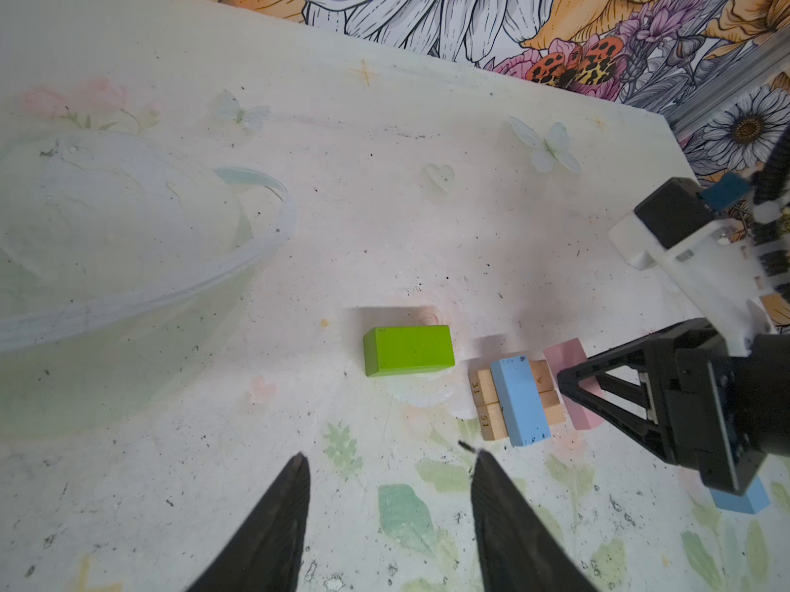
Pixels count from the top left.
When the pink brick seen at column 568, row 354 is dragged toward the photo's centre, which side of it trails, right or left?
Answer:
Right.
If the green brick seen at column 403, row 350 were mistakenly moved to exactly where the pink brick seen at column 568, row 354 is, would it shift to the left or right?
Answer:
Right.
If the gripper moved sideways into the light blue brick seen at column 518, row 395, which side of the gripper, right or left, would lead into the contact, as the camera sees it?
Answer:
Right.
